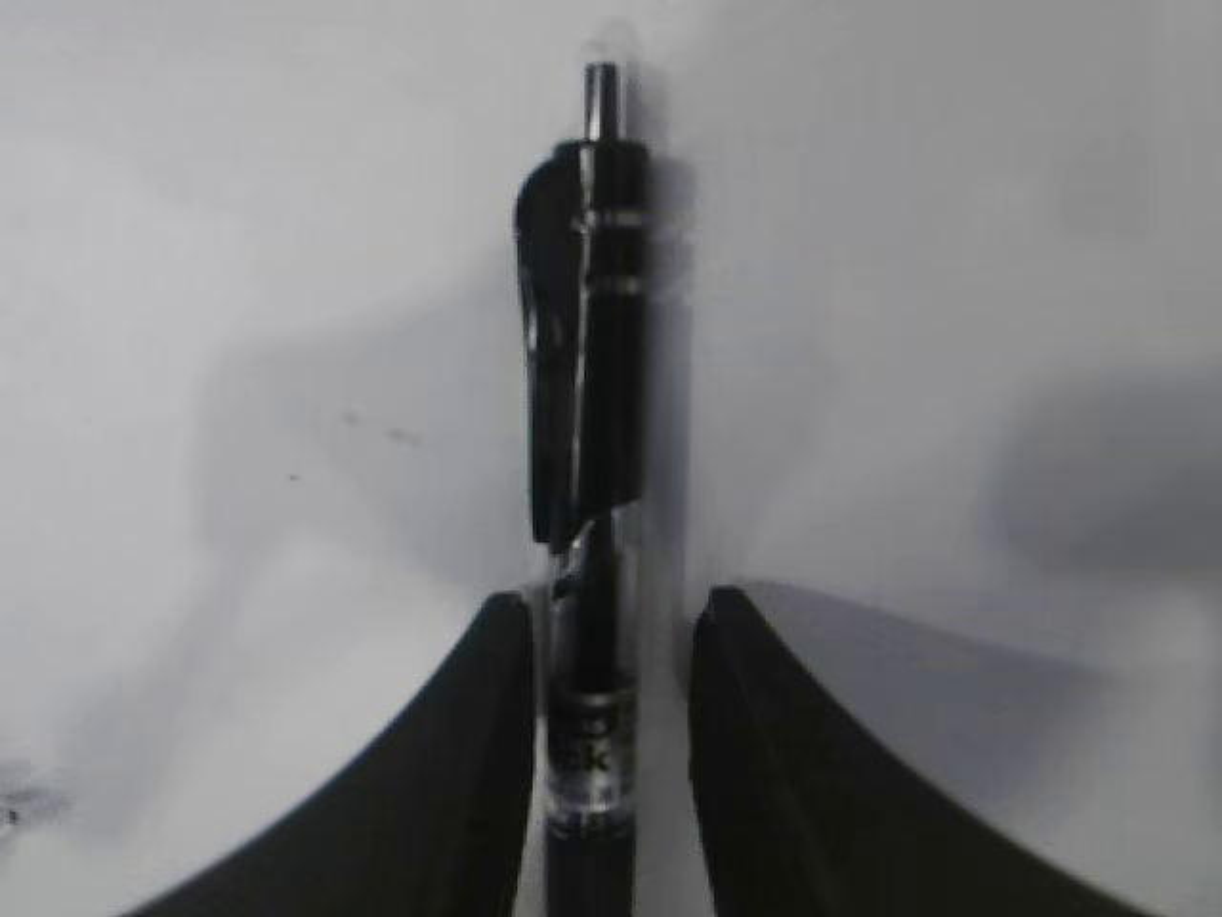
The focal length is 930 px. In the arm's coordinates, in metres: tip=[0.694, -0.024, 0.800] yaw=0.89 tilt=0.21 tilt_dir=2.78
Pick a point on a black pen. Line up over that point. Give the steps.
Black pen: pixel (579, 218)
Spot straight below the gripper: (605, 618)
Error right in the image ≈ -0.002 m
Error up in the image ≈ 0.051 m
Image right, in the arm's axes = (cos(yaw), sin(yaw)) = (cos(0.89), sin(0.89)) = (0.629, 0.777)
Image up, in the arm's axes = (-sin(yaw), cos(yaw)) = (-0.777, 0.629)
Move = error right × image right + error up × image up = -0.002 × (0.629, 0.777) + 0.051 × (-0.777, 0.629) = (-0.041, 0.031) m
Target = tip + move = (0.694, -0.024) + (-0.041, 0.031) = (0.653, 0.007) m
Length of the move = √((-0.041)² + 0.031²) = 0.051 m
Lined up before moving (within 0.02 m)? 0.051 ≥ 0.02, so no
